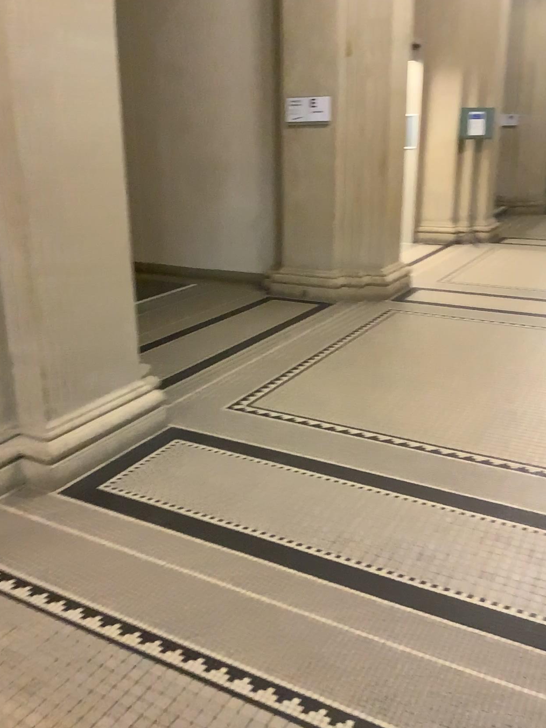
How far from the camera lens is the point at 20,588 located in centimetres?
243

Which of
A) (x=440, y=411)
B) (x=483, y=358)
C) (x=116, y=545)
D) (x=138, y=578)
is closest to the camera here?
(x=138, y=578)

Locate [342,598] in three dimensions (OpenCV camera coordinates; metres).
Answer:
(0.23, 0.79, 2.39)

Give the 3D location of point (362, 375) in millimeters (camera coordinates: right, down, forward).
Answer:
(573, 70, 4487)

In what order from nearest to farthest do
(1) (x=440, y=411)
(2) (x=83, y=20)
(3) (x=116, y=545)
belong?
(3) (x=116, y=545), (2) (x=83, y=20), (1) (x=440, y=411)

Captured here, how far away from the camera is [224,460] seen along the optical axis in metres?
3.38

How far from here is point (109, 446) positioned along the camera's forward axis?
340cm

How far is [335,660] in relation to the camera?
6.86 feet

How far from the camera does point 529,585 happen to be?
241 centimetres

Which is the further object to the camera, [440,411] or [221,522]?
[440,411]

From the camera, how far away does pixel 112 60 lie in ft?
10.1

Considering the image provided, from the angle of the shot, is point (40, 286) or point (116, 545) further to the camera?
point (40, 286)

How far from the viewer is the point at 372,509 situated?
295 centimetres

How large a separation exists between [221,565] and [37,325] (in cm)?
135

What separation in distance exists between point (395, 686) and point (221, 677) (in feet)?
1.62

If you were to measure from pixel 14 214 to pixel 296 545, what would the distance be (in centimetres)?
178

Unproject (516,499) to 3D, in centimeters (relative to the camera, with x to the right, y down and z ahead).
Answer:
(103, 57, 298)

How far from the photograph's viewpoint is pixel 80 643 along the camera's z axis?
2168mm

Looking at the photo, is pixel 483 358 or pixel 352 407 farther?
pixel 483 358

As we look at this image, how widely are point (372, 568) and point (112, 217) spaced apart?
1944 millimetres

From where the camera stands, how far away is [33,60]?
277cm

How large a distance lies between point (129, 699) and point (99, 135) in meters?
2.28

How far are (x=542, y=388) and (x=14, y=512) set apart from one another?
119 inches
